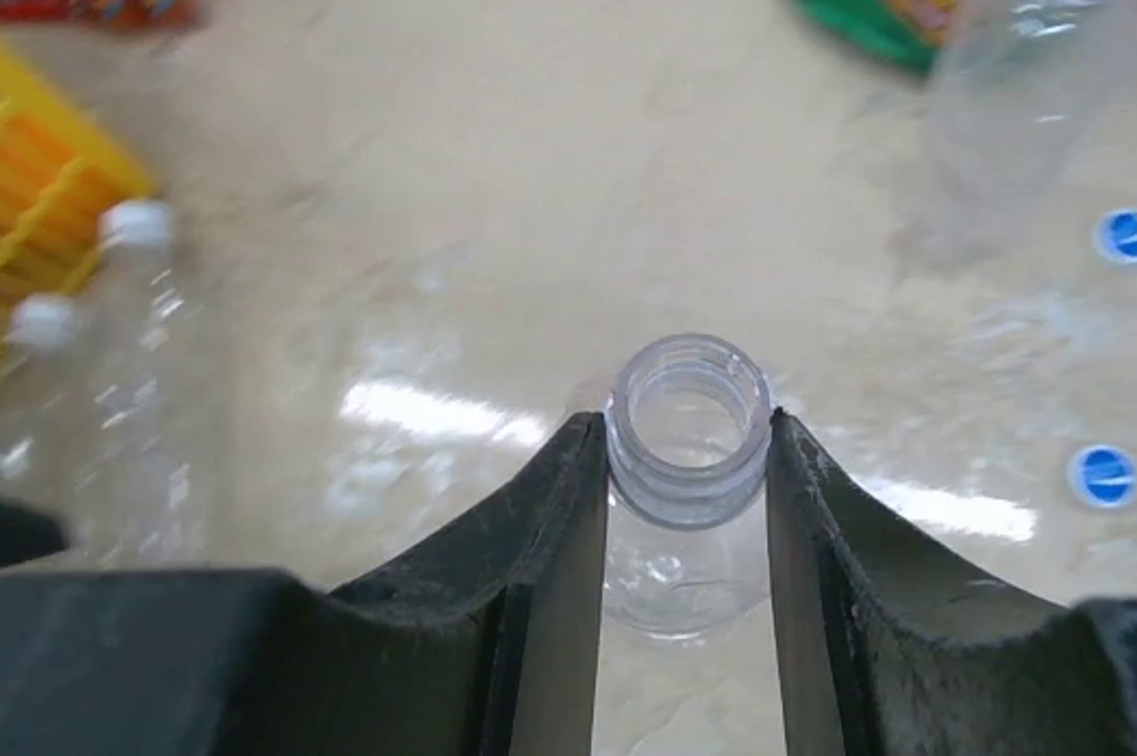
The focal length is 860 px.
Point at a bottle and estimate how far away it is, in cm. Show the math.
Position in the image: (1042, 44)
Endpoints: (955, 18), (1095, 113)
Span in pixels = √((1095 − 955)² + (113 − 18)²) = 169 px
Physical span ≈ 6.1 cm
Distance = focal length × physical span / span in pixels = 860 × 6.1 / 169 = 31.0 cm
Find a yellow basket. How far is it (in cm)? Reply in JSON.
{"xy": [57, 170], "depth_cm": 41.7}
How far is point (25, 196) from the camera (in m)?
0.409
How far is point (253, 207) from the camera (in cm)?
48.4
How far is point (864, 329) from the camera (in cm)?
43.5
